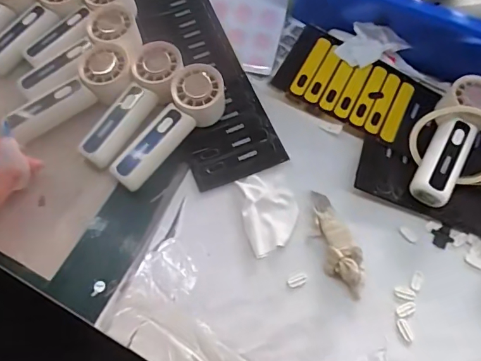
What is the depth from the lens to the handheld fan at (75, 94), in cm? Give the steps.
Edges: (17, 141), (127, 54)
Real size across the line of sight ≈ 16.0 cm
Size in pixels = sqrt((127 - 17)^2 + (141 - 54)^2) = 140 px
Focal length ≈ 430 px
Distance from the camera = focal length * real size / size in pixels = 430 * 16.0 / 140 = 49.1 cm
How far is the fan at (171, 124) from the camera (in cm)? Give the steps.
Edges: (216, 69), (129, 190)
Real size across the line of sight ≈ 16.6 cm
Size in pixels = sqrt((216 - 129)^2 + (190 - 69)^2) = 149 px
Distance from the camera = focal length * real size / size in pixels = 430 * 16.6 / 149 = 47.9 cm
